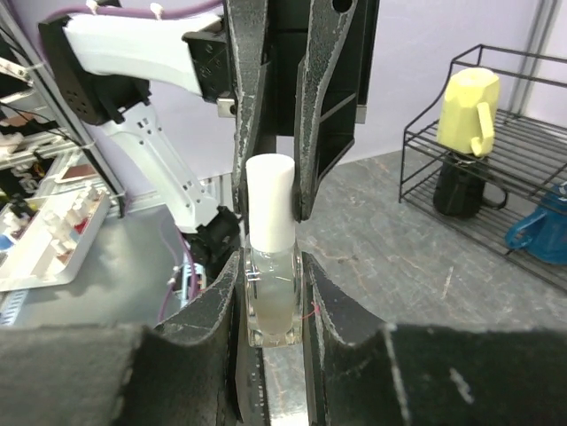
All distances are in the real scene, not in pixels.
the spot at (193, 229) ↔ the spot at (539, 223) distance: 521mm
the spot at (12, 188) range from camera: 1127mm
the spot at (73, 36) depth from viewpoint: 360mm
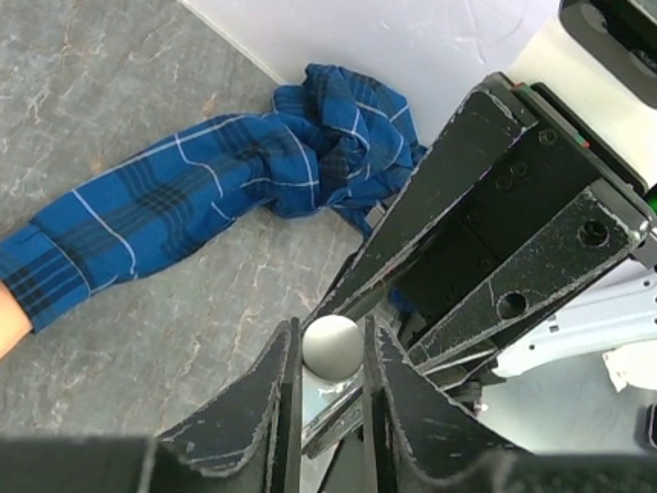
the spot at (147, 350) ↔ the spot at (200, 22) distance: 436mm
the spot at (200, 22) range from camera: 770mm
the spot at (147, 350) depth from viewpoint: 566mm
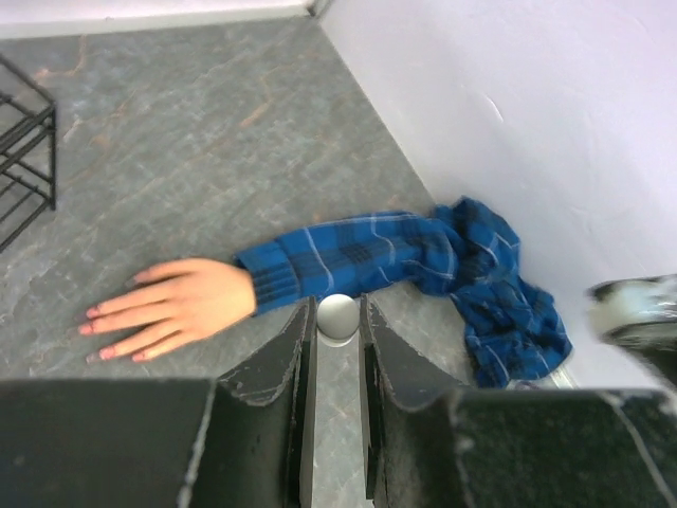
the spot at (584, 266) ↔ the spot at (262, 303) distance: 570mm
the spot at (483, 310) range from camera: 710mm
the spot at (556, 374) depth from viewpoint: 813mm
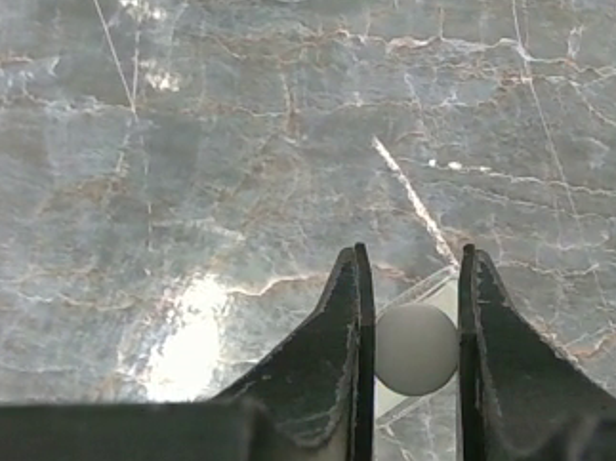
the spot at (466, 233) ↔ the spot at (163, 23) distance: 118mm
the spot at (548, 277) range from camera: 229mm
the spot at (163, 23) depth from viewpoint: 245mm
